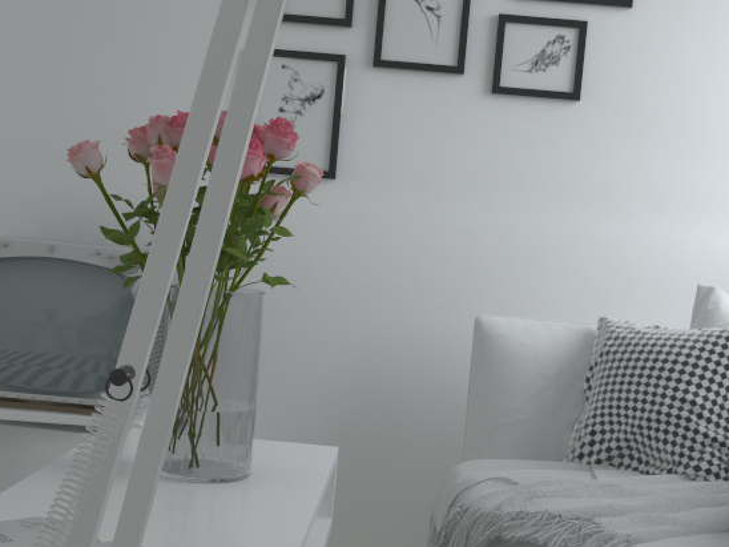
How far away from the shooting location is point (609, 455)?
245cm

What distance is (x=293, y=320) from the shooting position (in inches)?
117

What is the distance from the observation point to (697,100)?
290 centimetres

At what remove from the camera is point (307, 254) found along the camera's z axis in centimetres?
297

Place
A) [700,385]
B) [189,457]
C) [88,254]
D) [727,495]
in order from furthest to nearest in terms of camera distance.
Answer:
1. [88,254]
2. [700,385]
3. [727,495]
4. [189,457]

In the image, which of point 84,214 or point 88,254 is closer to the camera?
point 88,254

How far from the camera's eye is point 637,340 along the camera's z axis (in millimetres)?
2507

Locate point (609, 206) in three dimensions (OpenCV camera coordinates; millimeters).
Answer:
(610, -165, 2924)

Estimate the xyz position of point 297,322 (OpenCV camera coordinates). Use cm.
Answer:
(-17, 12, 297)

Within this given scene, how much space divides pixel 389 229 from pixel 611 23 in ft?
2.45

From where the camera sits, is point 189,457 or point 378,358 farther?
point 378,358

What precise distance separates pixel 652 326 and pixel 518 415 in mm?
357

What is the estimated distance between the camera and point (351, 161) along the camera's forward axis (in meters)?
2.95

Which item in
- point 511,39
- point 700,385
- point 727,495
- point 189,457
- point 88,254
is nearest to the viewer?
point 189,457

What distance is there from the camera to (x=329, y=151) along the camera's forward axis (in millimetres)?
2944

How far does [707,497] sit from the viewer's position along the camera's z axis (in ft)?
6.94

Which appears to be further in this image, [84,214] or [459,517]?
[84,214]

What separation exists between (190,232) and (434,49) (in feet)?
4.02

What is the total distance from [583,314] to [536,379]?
36 centimetres

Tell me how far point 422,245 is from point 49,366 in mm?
944

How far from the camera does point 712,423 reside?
232 centimetres

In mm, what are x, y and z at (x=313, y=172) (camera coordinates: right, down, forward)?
(-86, -171, 2005)

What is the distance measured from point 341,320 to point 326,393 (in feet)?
0.62
